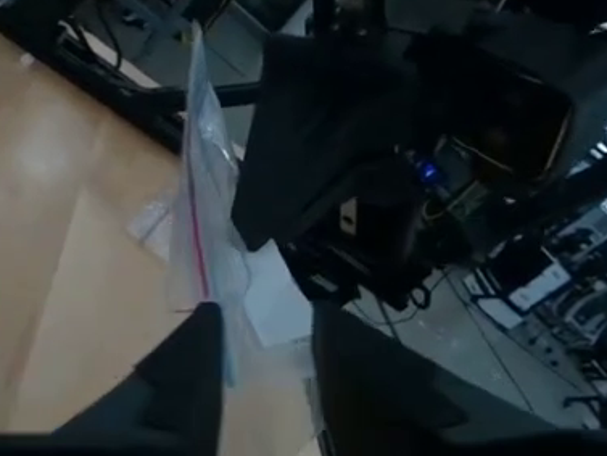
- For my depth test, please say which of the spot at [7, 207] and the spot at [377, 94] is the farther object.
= spot at [7, 207]
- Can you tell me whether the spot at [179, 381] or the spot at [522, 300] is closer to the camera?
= spot at [179, 381]
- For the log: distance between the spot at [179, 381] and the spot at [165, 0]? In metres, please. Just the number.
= 3.53
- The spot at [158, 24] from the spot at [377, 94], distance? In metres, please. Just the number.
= 3.21
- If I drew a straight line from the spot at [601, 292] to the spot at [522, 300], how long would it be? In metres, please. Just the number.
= 0.57
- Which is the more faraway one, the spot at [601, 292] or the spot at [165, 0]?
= spot at [601, 292]
